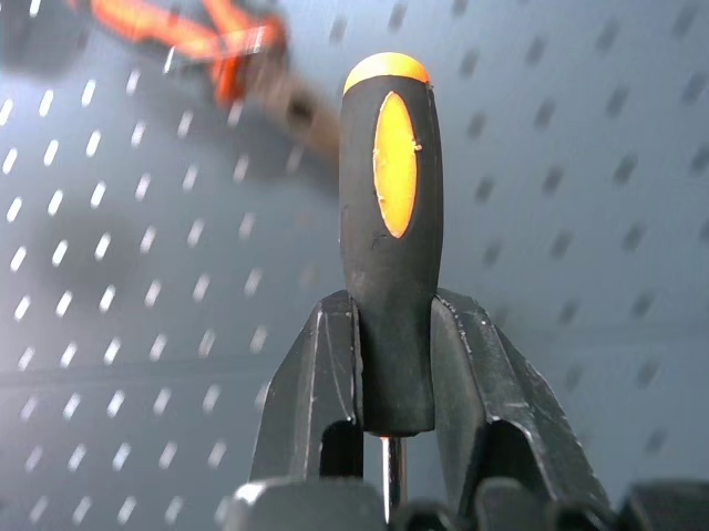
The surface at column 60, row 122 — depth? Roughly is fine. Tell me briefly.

0.20 meters.

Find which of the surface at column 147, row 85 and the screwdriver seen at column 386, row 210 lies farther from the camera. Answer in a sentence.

That would be the surface at column 147, row 85.

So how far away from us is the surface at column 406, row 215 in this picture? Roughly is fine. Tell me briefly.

About 0.09 meters from the camera.

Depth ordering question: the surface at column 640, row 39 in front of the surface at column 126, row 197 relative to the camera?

Yes

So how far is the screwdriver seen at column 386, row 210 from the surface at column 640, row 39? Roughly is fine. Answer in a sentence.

That's roughly 0.14 meters.

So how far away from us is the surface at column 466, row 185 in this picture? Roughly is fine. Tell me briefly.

0.17 meters or so.

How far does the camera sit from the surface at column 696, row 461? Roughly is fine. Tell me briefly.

Estimated at 0.17 meters.

